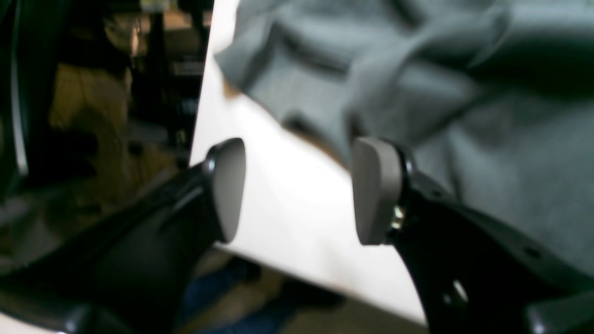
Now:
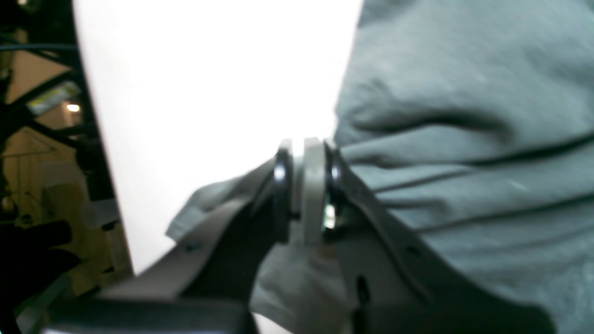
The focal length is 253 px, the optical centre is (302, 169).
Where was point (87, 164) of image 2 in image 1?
[135, 89]
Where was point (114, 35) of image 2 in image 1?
out of view
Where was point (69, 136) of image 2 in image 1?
[130, 59]
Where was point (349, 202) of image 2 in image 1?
on the gripper
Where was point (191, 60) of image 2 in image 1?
out of view
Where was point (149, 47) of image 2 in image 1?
out of view
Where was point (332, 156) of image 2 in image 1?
on the gripper
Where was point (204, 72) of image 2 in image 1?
out of view
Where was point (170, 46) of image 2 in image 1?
out of view
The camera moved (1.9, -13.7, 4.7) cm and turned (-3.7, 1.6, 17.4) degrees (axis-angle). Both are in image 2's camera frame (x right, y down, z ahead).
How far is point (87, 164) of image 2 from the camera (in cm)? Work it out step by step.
Same point in image 1: (135, 89)
Lens distortion: small
Without the rotation = (135, 89) rotated by (3.7, -1.6, -17.4) degrees = (102, 126)
Parallax in y = 126 − 164 = -38 px
Pixels from centre = 126 − 169 = -43 px
Depth = (focal length × move down − pixels from centre × move ahead) / parallax = (253 × (-13.7) − (-43) × 4.7) / (-38) = (-3466.1 − (-202.1)) / (-38) = -3264 / (-38) = 85.9 cm
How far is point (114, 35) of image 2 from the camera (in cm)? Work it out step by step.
Same point in image 1: out of view, so can't triangulate
Depth ≈ 22.1 cm
